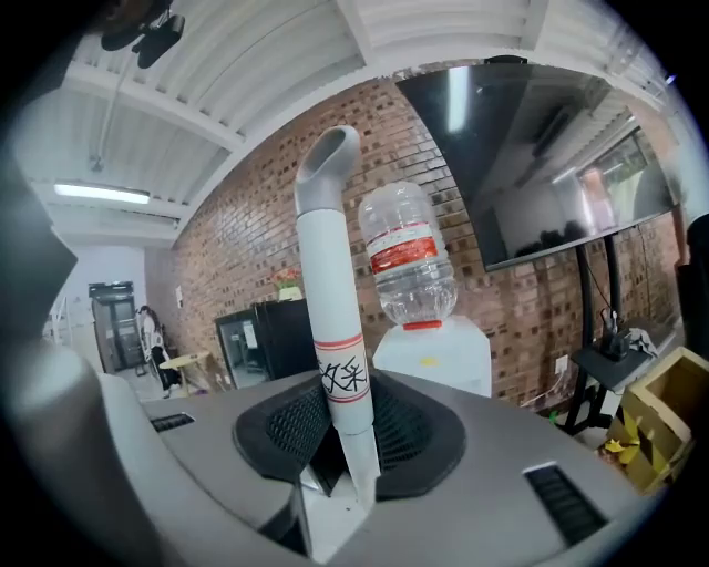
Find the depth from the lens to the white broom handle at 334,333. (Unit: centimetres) Maybe 7.5 centimetres.
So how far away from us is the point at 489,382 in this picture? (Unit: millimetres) That's 327 millimetres.
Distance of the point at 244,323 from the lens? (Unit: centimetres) 60.3 centimetres or so.
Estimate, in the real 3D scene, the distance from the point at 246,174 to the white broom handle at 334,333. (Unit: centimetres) Just about 179.2 centimetres.
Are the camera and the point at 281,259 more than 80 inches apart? Nope
